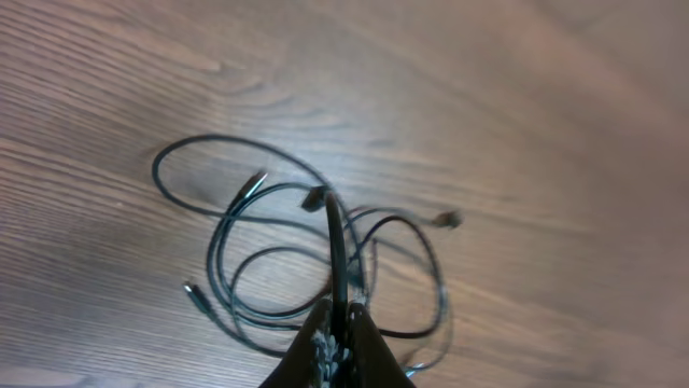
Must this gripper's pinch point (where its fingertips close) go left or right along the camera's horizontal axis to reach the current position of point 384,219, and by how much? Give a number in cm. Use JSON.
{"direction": "right", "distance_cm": 4.3}

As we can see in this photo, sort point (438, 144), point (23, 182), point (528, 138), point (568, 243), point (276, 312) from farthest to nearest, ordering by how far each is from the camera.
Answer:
point (568, 243) → point (528, 138) → point (438, 144) → point (276, 312) → point (23, 182)

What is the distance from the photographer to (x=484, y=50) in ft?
1.37

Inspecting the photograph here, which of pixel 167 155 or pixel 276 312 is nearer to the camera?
pixel 167 155

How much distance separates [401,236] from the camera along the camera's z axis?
383 mm

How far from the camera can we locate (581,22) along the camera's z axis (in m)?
0.47

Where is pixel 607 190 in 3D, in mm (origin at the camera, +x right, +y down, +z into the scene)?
(383, -7, 506)

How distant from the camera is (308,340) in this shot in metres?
0.07

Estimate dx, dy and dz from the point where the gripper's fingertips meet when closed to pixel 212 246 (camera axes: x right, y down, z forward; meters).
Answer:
(-0.118, 0.012, 0.218)

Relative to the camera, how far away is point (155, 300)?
29.8 centimetres

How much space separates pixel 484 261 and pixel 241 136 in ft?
1.04

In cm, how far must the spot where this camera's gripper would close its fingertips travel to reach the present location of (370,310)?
29.3

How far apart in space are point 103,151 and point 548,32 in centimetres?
52.6

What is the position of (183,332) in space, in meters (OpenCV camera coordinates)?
(-0.143, 0.122, 0.307)

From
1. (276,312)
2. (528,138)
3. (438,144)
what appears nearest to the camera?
(276,312)

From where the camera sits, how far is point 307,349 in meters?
0.07

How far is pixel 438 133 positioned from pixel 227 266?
0.868 feet

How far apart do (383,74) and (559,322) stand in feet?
1.34

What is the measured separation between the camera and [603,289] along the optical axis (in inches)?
19.99

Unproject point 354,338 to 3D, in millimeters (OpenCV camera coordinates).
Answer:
(2, 29, 71)

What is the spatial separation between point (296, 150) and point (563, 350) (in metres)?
0.46

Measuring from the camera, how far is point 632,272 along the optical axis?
532 mm

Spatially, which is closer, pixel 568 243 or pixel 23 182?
pixel 23 182

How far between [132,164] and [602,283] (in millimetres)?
614

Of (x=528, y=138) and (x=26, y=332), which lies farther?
(x=528, y=138)

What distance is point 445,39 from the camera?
39.8 cm

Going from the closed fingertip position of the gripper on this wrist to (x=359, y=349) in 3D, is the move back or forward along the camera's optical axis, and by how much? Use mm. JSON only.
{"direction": "back", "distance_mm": 29}
